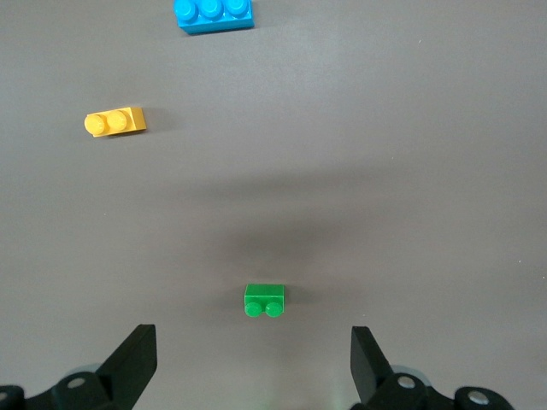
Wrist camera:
Picture a shutter sliding down over the image from the top. Which gets covered first: the green brick at (x=262, y=298) or the block at (x=198, y=16)? the block
If the picture loses rows of pixels from its bottom, does the green brick at (x=262, y=298) outlast the block at (x=198, y=16)? no
